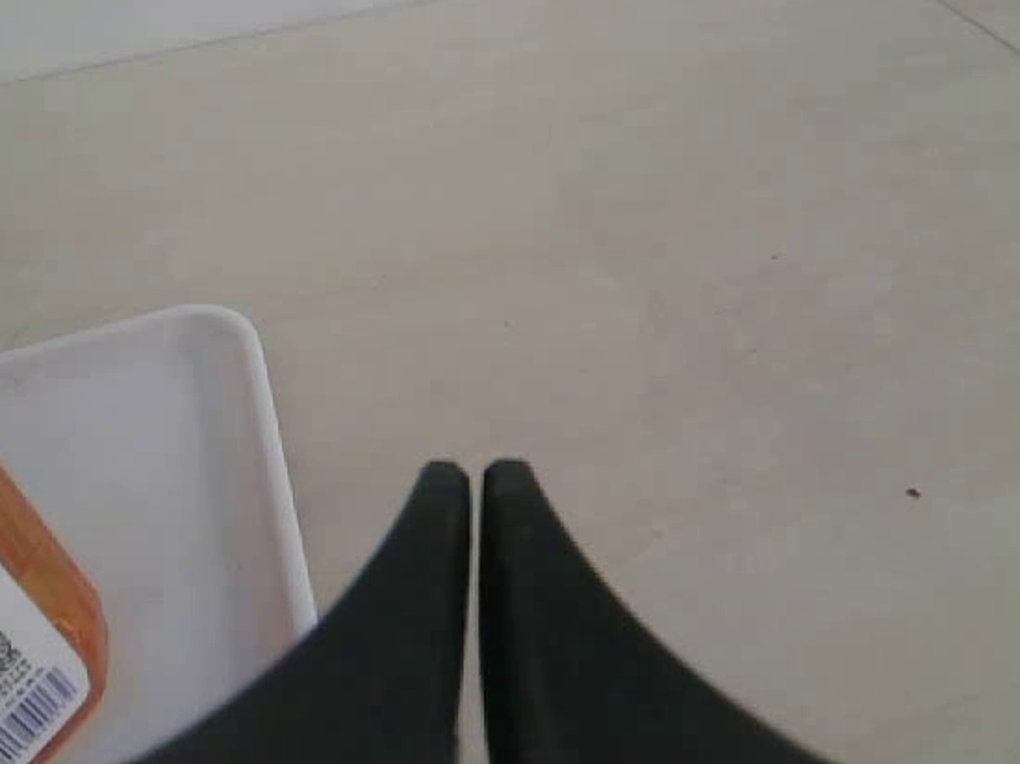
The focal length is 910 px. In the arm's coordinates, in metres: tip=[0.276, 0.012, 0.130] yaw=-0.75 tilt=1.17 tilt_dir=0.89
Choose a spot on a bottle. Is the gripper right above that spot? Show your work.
Bottle: at (0, 625)
Going straight down, the gripper lands: below the image
Error right in the image ~ -0.124 m
Error up in the image ~ 0.035 m
Image right, in the arm's axes = (cos(yaw), sin(yaw)) = (cos(-0.75), sin(-0.75)) = (0.732, -0.682)
Image up, in the arm's axes = (-sin(yaw), cos(yaw)) = (0.682, 0.732)
Move = error right * image right + error up * image up = -0.124 * (0.732, -0.682) + 0.035 * (0.682, 0.732) = (-0.067, 0.110) m
New position = tip + move = (0.276, 0.012) + (-0.067, 0.110) = (0.209, 0.122) m
Distance to move = sqrt((-0.067)**2 + 0.110**2) = 0.129 m
Lined up (within 0.02 m)? 0.129 >= 0.02, so no
